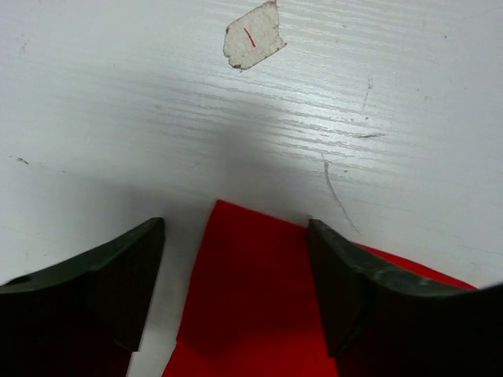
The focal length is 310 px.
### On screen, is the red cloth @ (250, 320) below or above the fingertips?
below

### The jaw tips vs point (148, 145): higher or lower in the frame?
lower

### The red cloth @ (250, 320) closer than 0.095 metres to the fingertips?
yes

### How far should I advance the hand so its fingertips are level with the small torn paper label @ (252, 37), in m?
0.056 metres

